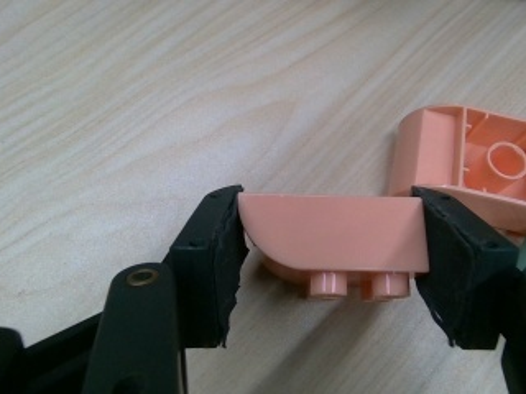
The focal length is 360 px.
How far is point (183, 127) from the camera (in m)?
0.136
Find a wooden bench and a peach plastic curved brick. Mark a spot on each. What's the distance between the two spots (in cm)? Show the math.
Wooden bench: at (112, 99), depth ~ 13.9 cm
Peach plastic curved brick: at (334, 235), depth ~ 7.9 cm
Offset across the image ~ 9.3 cm
Depth offset = 13.9 - 7.9 = 6.0 cm
Total distance = sqrt(offset across the image**2 + depth offset**2) = sqrt(9.3**2 + 6.0**2) = 11.1 cm
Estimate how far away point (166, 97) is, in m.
0.141
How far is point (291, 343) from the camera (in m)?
0.109
